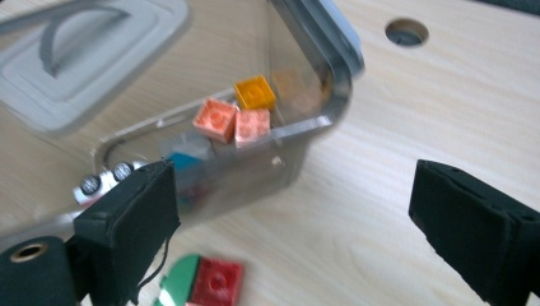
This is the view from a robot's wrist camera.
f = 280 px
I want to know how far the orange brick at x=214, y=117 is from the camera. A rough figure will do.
0.26 m
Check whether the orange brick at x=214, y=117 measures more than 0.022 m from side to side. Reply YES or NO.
YES
